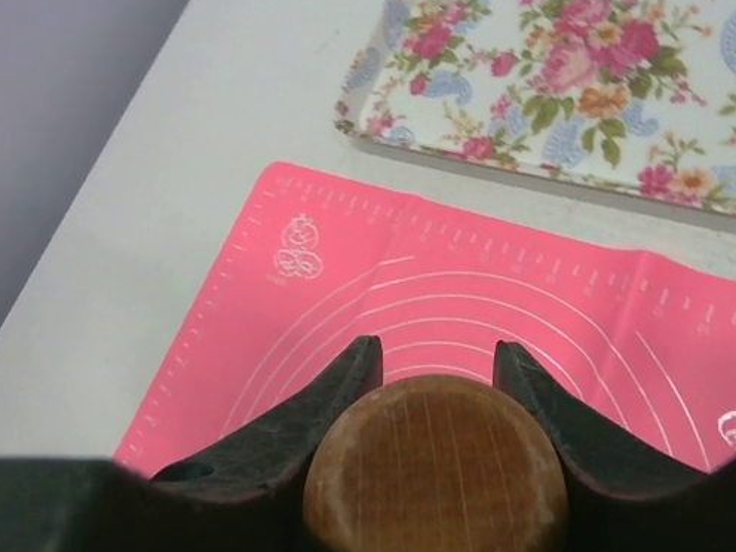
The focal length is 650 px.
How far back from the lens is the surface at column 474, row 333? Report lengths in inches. 12.0 in
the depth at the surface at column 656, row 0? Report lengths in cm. 30.7 cm
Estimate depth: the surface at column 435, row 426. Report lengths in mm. 65 mm
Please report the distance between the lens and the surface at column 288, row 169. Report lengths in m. 0.422 m
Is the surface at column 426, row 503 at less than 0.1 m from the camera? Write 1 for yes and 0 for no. 1
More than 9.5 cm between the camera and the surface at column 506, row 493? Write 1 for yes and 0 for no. 0
